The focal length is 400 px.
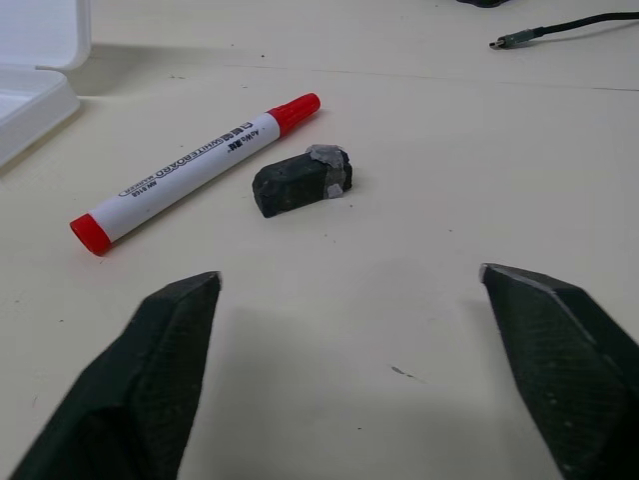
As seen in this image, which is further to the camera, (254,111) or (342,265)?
(254,111)

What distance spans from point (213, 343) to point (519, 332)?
0.248 ft

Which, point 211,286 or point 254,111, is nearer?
point 211,286

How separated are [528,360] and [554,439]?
0.57 inches

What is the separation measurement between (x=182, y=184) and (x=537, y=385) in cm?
13.1

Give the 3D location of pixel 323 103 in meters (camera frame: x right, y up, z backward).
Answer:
(0.005, 0.073, -0.209)

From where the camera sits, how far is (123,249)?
0.461 ft

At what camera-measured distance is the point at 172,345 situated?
0.069m

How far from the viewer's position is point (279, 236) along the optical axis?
143mm

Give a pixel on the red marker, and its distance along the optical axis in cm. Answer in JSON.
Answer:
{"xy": [196, 171], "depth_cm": 15.5}

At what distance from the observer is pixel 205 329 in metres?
0.087

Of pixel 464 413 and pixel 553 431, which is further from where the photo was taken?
pixel 464 413

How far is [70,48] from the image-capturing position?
0.214 meters

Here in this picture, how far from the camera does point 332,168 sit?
151 millimetres

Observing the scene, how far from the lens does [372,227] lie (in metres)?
0.145

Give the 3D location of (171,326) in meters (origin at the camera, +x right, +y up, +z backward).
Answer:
(-0.026, -0.015, -0.070)

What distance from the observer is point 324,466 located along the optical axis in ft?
0.289

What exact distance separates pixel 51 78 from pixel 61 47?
2.1 centimetres
